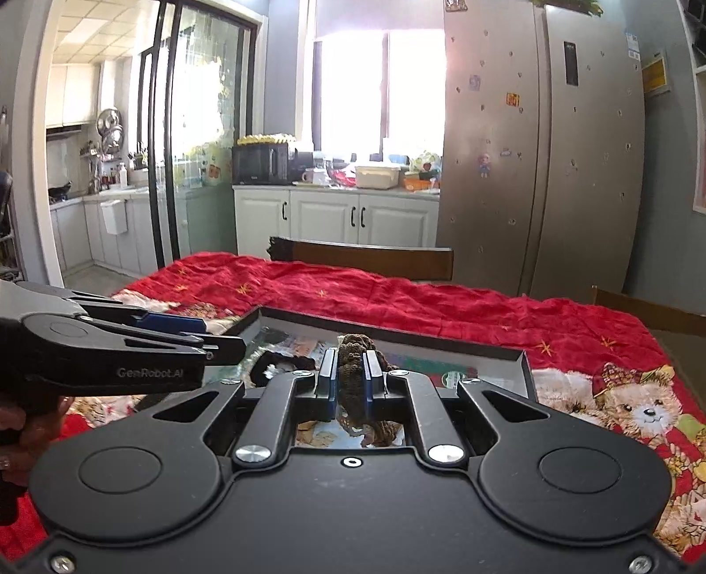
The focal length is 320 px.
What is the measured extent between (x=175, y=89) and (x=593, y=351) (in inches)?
85.57

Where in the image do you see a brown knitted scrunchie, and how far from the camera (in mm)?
(353,389), 126 mm

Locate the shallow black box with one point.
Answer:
[494, 349]

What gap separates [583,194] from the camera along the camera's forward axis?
105.2cm

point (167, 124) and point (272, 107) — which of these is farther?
point (272, 107)

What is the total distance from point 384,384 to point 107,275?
3426 mm

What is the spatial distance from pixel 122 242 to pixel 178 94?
153.2 cm

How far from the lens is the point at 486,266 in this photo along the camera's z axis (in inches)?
51.05

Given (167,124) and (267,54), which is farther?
(267,54)

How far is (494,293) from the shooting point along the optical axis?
51.8cm

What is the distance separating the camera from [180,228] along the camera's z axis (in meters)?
1.871

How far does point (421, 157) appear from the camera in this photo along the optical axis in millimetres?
1793

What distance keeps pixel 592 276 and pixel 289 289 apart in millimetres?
1268

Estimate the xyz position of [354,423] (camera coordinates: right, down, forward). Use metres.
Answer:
(0.002, 0.060, 0.127)

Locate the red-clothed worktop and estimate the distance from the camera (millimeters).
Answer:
(397,300), 508 millimeters

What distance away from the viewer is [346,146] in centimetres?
218.4

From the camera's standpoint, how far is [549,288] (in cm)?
120.9

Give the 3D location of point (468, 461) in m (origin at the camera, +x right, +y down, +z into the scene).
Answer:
(0.023, 0.035, 0.054)

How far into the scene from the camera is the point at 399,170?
73.74 inches

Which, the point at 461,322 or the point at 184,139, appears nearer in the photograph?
the point at 461,322
